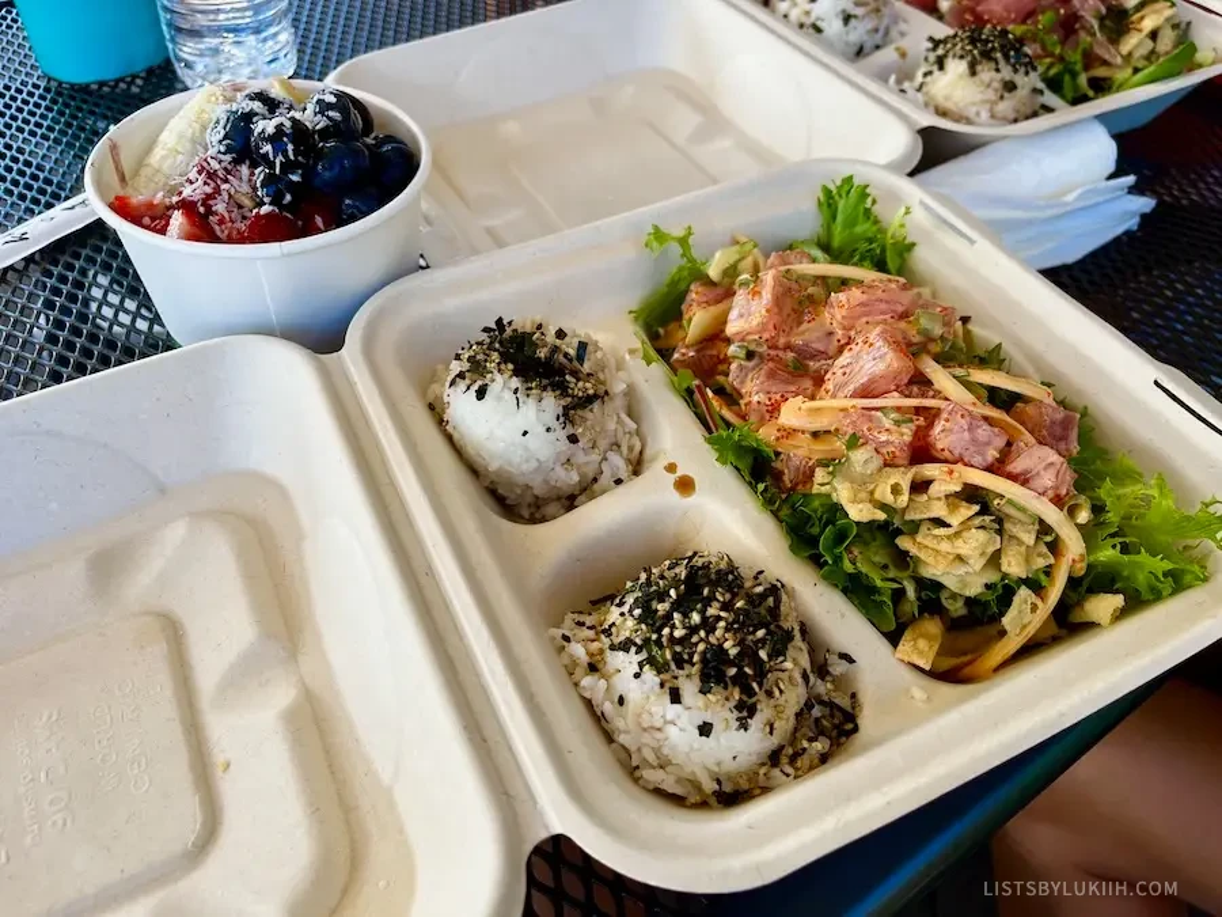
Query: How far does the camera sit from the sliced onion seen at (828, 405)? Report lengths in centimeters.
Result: It's about 38.4 cm away.
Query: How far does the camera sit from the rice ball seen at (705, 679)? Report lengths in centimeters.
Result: It's about 33.4 cm away.
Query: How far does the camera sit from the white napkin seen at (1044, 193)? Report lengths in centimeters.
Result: It's about 51.2 cm away.
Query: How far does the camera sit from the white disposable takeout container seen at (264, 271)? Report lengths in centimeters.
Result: It's about 39.6 cm away.
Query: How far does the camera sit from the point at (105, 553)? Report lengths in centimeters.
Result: It's about 38.7 cm away.
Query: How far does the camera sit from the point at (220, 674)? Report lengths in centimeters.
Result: It's about 36.8 cm away.
